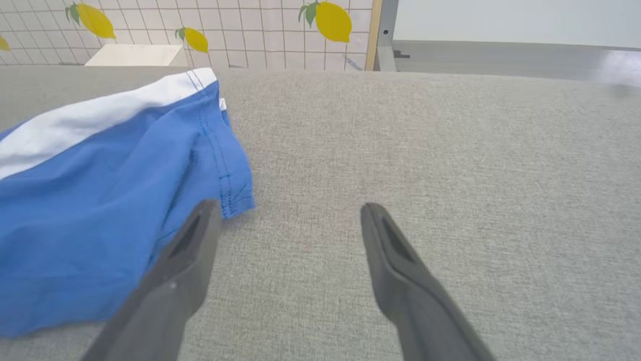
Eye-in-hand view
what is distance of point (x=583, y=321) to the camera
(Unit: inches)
about 7.5 in
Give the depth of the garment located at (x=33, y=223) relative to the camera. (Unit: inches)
about 6.1 in
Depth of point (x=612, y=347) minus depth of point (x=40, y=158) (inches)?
about -1.3 in
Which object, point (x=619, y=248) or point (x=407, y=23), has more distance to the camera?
point (x=407, y=23)
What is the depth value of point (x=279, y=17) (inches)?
about 31.4 in
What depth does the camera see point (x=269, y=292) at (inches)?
about 7.5 in
